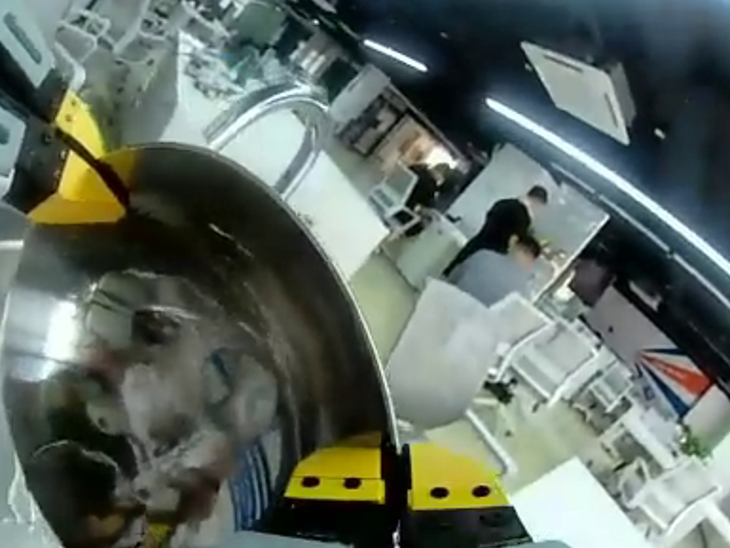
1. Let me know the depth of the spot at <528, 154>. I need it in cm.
approx. 454.7cm
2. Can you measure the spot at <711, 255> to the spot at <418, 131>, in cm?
approx. 398.9cm
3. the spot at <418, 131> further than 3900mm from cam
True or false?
true
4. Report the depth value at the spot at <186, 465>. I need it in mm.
approx. 138mm
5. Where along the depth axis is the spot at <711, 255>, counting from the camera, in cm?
approx. 304.0cm
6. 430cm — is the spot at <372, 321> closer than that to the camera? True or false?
true
